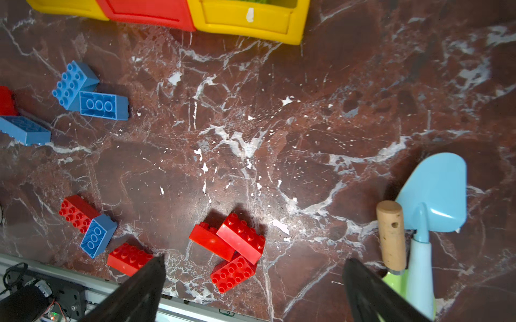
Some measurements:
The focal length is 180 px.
Prompt: Is the light blue trowel lost if only the right half of the frame is kept?
a) yes b) no
Response: b) no

Prompt: If your eyes travel up the frame, which of the light blue trowel or the blue brick located at (79, 78) is the final one they meet?
a) the light blue trowel b) the blue brick
Response: b) the blue brick

Prompt: Would the horizontal pixel coordinate of the centre be larger than that of the light blue trowel?
a) yes b) no
Response: b) no

Prompt: Mirror this picture across its horizontal midline: is the blue brick located at (79, 78) now right or left of centre?
a) left b) right
Response: a) left

Prompt: Treated as a south-up map, would the light blue trowel lie to the south of the blue brick located at (79, 78)?
a) yes b) no
Response: b) no

